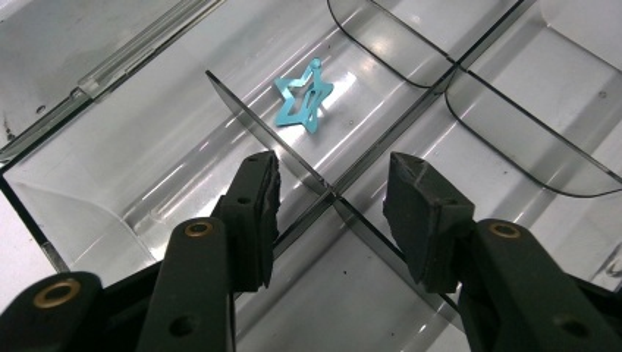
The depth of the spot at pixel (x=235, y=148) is 12.5 centimeters.
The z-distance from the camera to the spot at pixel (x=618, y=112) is 12.1 centimeters.
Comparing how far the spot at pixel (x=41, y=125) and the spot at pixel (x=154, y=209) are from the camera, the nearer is the spot at pixel (x=41, y=125).
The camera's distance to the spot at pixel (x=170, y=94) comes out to 13.4 centimeters.
